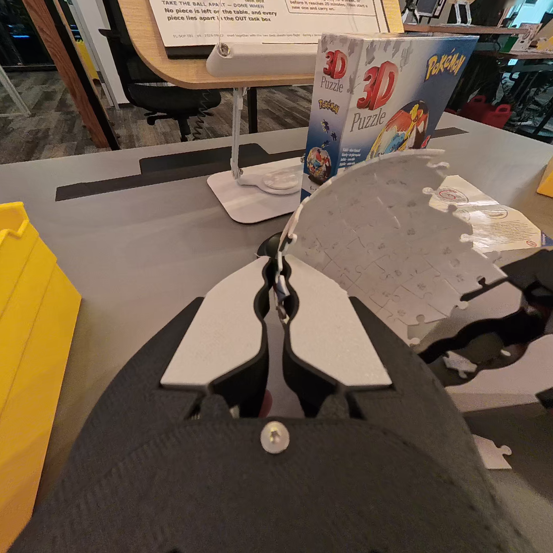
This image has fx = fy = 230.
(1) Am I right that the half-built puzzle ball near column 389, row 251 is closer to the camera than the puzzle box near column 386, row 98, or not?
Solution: yes
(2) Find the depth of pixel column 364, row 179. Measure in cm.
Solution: roughly 14 cm
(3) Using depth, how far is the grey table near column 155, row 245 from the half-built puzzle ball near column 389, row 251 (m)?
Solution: roughly 0.27 m
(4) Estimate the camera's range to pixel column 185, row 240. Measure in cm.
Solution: roughly 31 cm
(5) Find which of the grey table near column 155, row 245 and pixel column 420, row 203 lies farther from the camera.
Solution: the grey table near column 155, row 245
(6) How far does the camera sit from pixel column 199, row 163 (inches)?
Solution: roughly 18 in
